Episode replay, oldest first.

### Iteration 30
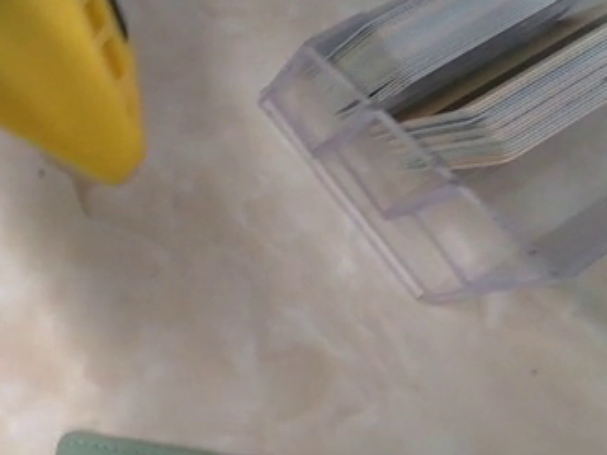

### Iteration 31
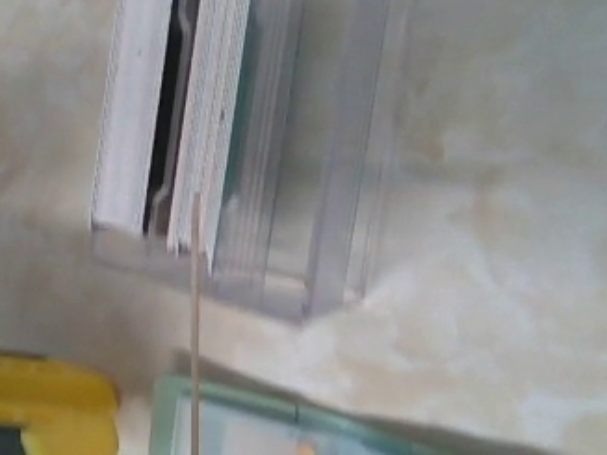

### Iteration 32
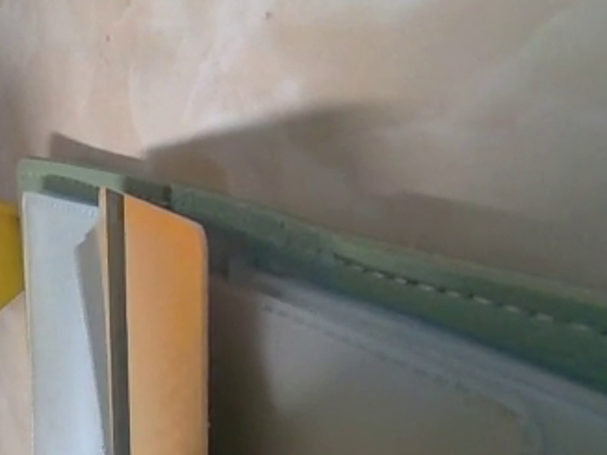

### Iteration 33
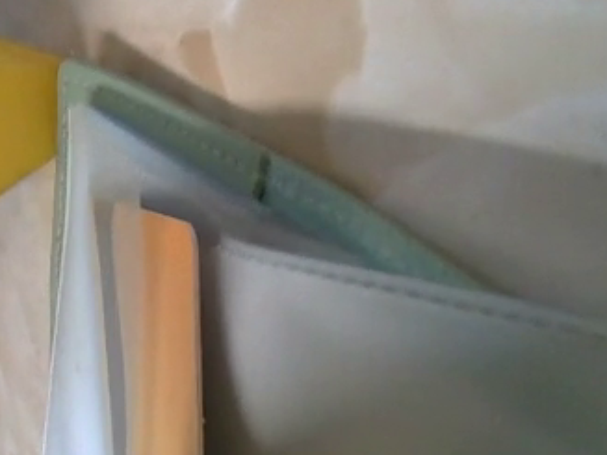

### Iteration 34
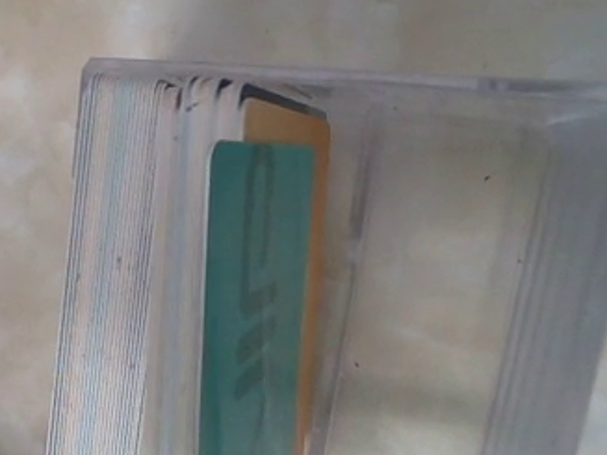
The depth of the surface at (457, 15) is 0.16 meters.
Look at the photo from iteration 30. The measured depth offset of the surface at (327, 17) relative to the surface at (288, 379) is 0.06 meters.
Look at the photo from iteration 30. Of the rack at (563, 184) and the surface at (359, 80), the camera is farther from the rack at (563, 184).
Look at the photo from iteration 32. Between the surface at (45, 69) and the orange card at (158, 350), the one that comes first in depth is the orange card at (158, 350).
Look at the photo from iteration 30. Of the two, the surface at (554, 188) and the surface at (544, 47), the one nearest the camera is the surface at (544, 47).
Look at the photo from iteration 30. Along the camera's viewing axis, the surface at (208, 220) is 0.24 meters out.
